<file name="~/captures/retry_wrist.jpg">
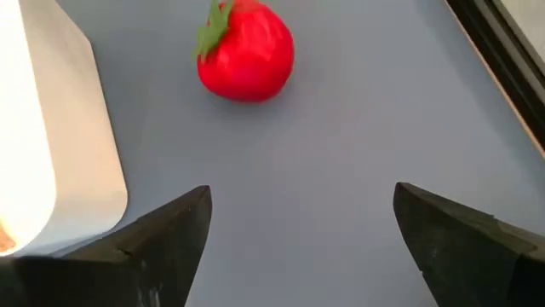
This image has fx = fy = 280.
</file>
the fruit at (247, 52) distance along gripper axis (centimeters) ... 8.3
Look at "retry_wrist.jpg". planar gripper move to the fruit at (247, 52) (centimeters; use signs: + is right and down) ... [-2.6, -5.4]
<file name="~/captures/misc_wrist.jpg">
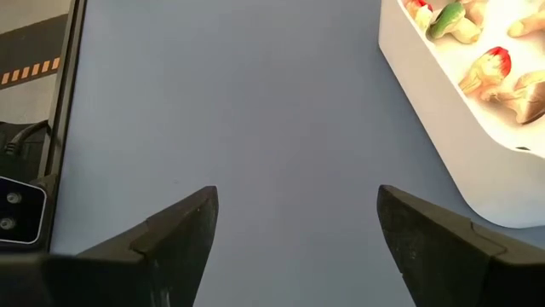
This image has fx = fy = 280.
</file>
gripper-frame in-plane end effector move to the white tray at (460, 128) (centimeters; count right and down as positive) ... [9.2, -1.6]
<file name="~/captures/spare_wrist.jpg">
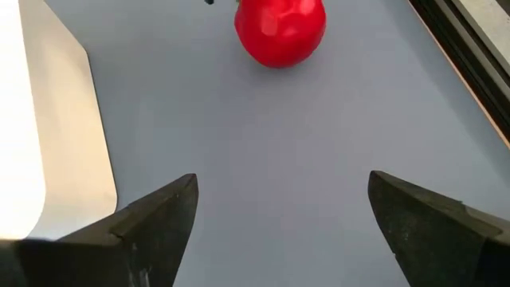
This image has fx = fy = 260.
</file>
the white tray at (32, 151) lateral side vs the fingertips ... left
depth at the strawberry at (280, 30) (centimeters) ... 18.0
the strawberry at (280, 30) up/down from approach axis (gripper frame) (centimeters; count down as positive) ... -6.6
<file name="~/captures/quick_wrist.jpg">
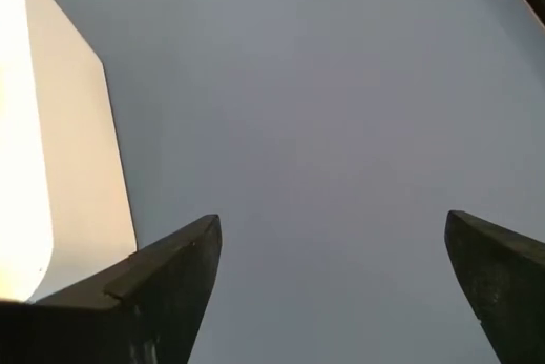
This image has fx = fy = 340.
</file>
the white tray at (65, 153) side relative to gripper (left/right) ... left
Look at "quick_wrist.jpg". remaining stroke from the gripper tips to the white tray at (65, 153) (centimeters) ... 5.3
